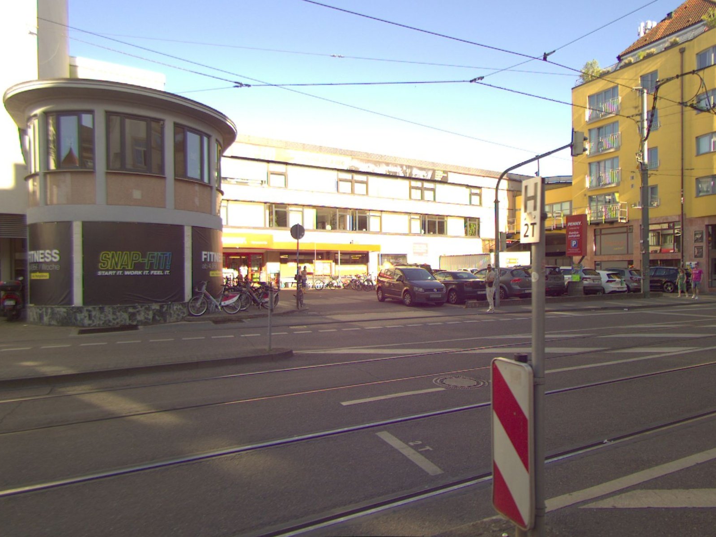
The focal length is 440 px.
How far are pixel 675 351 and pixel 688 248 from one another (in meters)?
28.2

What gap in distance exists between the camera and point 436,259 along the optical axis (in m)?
40.8

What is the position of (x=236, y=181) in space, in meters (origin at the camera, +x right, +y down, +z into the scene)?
(-8.75, -6.08, 32.36)

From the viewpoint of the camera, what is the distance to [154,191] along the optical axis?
13.7 meters

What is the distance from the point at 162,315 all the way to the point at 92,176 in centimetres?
427

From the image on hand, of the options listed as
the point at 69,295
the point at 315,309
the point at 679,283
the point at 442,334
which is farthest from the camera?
the point at 679,283

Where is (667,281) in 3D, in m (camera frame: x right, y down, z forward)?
(20.84, 0.85, 28.61)

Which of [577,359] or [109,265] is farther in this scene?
[109,265]

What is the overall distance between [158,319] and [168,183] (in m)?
4.03

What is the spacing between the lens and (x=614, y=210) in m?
34.0

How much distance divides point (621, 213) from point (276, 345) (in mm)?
34353

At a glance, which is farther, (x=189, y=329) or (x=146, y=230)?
(x=146, y=230)

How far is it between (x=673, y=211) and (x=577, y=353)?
98.7ft

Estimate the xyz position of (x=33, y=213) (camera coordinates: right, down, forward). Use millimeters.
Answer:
(-9480, -1540, 13418)

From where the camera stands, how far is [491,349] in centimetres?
812

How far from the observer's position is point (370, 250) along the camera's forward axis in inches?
1478

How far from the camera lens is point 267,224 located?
33435 millimetres

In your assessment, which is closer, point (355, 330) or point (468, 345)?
point (468, 345)

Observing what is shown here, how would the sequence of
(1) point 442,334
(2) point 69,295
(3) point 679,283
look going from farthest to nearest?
(3) point 679,283, (2) point 69,295, (1) point 442,334

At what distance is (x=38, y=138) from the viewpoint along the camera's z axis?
43.4 ft

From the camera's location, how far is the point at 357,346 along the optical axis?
871 cm

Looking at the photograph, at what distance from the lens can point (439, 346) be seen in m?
8.60

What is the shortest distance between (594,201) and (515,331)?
102ft
